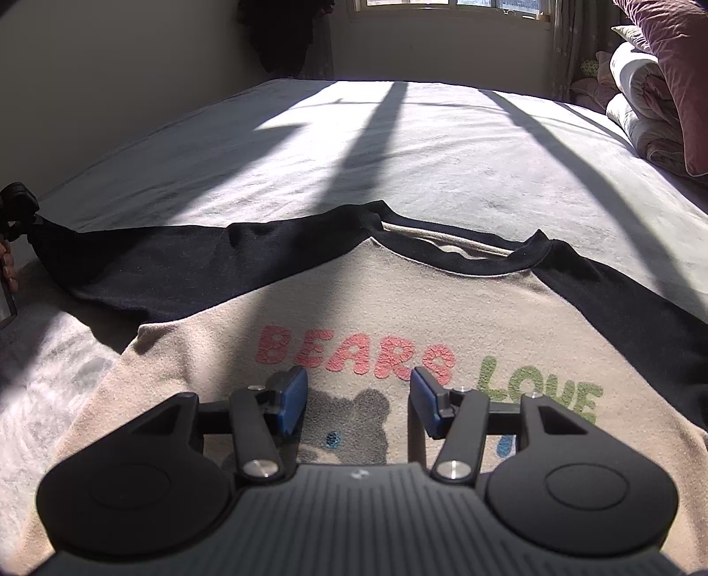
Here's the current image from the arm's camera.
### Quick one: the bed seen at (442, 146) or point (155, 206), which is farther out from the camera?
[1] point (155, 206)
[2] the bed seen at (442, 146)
[2] the bed seen at (442, 146)

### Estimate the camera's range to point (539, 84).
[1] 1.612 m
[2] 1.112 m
[1] 1.612 m

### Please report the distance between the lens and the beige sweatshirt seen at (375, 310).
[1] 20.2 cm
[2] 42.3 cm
[1] 20.2 cm

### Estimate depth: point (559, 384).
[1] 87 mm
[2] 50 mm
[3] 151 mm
[3] 151 mm

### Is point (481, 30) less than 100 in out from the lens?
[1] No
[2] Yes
[2] Yes

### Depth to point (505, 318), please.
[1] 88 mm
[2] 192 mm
[2] 192 mm

